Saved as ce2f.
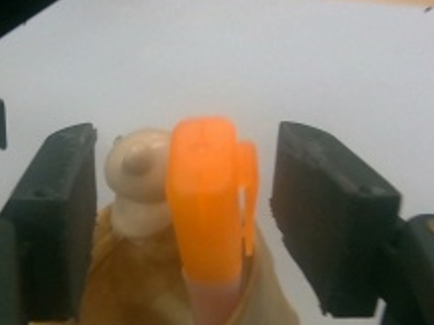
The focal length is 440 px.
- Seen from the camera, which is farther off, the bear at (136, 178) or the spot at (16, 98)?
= spot at (16, 98)
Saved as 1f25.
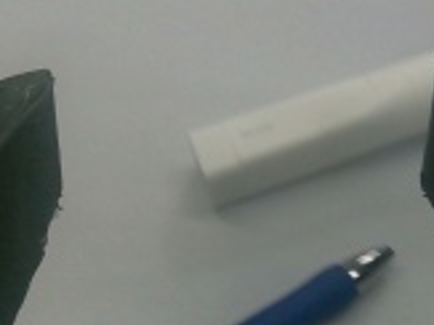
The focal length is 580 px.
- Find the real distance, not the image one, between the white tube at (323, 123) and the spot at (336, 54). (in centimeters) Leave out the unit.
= 5.5
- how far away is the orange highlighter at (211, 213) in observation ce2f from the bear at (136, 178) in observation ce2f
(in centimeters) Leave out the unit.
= 4.5
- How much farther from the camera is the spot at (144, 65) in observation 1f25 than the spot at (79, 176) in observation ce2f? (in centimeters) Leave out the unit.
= 14.2
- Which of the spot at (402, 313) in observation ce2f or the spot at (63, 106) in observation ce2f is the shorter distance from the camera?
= spot at (402, 313) in observation ce2f
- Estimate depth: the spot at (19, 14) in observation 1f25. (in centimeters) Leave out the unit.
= 25.1
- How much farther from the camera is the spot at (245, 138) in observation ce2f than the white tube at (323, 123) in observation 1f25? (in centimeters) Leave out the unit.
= 10.6
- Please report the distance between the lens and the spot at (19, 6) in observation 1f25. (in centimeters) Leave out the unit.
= 25.4
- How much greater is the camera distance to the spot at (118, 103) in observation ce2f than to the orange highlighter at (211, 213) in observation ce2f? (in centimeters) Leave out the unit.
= 24.3
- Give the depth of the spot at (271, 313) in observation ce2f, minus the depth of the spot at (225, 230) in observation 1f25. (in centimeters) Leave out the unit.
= -4.0
